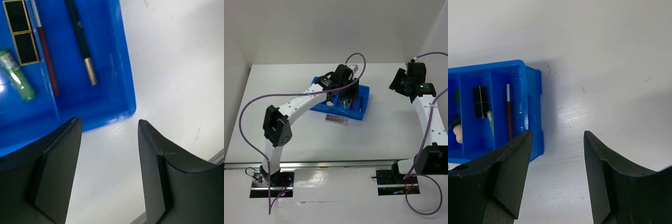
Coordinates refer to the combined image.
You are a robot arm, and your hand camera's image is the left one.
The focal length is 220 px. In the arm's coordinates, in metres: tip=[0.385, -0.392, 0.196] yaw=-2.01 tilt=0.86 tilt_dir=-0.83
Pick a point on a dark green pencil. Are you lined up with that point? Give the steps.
Dark green pencil: pixel (79, 37)
Where the gripper would land if it went straight down: (64, 99)
Error right in the picture ≈ 0.019 m
Error up in the picture ≈ 0.085 m
Picture right, in the arm's axes = (cos(yaw), sin(yaw)) = (cos(-2.01), sin(-2.01)) = (-0.425, -0.905)
Picture up, in the arm's axes = (-sin(yaw), cos(yaw)) = (0.905, -0.425)
Move = error right × picture right + error up × picture up = 0.019 × (-0.425, -0.905) + 0.085 × (0.905, -0.425) = (0.069, -0.053) m
New position = tip + move = (0.385, -0.392) + (0.069, -0.053) = (0.454, -0.445) m
Distance to move = √(0.069² + (-0.053)²) = 0.087 m
Lined up (within 0.02 m)? 0.087 ≥ 0.02, so no
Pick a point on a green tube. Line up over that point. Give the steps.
Green tube: pixel (16, 75)
Where the gripper would land if it went straight down: (64, 99)
Error right in the picture ≈ -0.062 m
Error up in the picture ≈ 0.033 m
Picture right, in the arm's axes = (cos(yaw), sin(yaw)) = (cos(-2.01), sin(-2.01)) = (-0.425, -0.905)
Picture up, in the arm's axes = (-sin(yaw), cos(yaw)) = (0.905, -0.425)
Move = error right × picture right + error up × picture up = -0.062 × (-0.425, -0.905) + 0.033 × (0.905, -0.425) = (0.056, 0.042) m
New position = tip + move = (0.385, -0.392) + (0.056, 0.042) = (0.441, -0.350) m
Distance to move = √(0.056² + 0.042²) = 0.070 m
Lined up already (within 0.02 m)? 0.070 ≥ 0.02, so no
